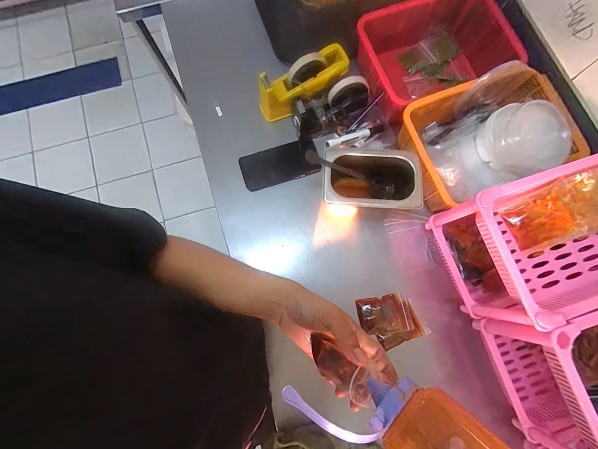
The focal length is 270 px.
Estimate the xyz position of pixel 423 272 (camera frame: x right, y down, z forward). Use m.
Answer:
(0.252, 0.097, 0.557)

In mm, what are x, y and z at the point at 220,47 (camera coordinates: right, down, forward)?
(-247, -553, 861)

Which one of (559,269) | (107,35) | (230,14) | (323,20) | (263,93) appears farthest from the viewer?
(107,35)

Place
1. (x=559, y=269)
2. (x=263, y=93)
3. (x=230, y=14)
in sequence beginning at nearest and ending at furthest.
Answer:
(x=559, y=269) → (x=263, y=93) → (x=230, y=14)

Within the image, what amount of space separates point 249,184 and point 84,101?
1.793m

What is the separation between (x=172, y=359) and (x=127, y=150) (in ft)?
4.799

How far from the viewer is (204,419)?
42.1 cm

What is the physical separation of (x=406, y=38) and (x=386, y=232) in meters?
0.460

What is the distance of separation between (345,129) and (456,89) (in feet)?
0.711

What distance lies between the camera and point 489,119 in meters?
0.551

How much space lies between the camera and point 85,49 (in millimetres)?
1715

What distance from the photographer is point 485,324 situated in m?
0.482

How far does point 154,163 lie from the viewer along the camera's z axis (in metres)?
1.525

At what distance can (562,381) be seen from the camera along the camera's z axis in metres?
0.379

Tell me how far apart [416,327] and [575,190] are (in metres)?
0.332

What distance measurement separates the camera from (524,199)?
43.2cm

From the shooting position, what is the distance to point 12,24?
1683 mm

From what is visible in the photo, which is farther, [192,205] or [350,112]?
[192,205]

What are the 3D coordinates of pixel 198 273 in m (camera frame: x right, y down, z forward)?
(-0.131, 0.064, 0.356)

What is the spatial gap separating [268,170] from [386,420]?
47.6cm

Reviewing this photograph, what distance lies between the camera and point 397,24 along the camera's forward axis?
1.995 feet

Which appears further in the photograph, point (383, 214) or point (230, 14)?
point (230, 14)

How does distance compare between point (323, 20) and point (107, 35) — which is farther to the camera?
point (107, 35)
